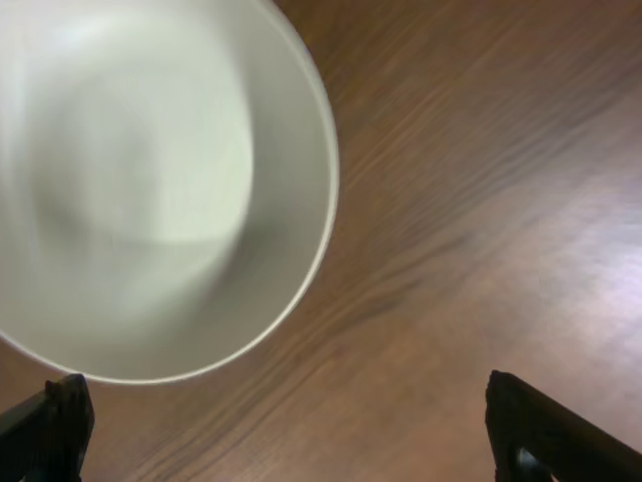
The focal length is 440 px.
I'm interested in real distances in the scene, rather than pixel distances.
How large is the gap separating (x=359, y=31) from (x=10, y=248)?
8.68 inches

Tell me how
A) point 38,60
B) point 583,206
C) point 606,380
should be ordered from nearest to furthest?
point 38,60 < point 583,206 < point 606,380

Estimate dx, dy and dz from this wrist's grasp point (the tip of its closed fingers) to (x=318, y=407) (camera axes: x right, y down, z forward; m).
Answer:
(0.008, 0.065, 0.166)

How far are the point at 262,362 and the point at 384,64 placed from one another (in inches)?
6.95

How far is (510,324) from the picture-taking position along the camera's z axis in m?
0.252

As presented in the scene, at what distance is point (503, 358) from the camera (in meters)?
0.256

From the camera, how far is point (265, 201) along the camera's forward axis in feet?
0.771

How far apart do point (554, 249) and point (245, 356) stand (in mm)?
181

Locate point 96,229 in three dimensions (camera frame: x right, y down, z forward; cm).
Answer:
(-12.8, -0.7, 23.7)

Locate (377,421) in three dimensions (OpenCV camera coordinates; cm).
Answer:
(3.3, 10.7, 26.3)

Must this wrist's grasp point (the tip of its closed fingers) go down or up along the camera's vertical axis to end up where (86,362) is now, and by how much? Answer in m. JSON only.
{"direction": "down", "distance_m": 0.030}

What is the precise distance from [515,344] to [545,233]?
0.210 ft

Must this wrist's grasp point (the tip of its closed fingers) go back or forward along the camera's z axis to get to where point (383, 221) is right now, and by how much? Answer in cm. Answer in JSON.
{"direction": "forward", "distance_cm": 14.4}

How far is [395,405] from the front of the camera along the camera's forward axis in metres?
0.261

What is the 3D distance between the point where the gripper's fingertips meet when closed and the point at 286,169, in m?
0.156

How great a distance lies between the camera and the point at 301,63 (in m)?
0.217

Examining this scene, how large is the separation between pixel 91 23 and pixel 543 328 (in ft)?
0.955

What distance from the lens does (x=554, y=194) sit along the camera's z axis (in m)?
0.238

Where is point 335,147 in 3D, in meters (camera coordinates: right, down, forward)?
(0.007, -0.048, 0.226)

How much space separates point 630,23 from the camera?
222mm

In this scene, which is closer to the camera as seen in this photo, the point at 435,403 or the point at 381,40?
the point at 381,40

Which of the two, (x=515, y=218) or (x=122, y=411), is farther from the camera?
(x=122, y=411)

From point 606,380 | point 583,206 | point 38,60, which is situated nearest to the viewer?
point 38,60

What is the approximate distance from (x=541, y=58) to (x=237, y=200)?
16.9 cm

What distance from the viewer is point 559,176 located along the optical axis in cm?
23.6

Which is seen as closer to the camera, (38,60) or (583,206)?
(38,60)

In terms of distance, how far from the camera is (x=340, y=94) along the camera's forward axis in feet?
0.739
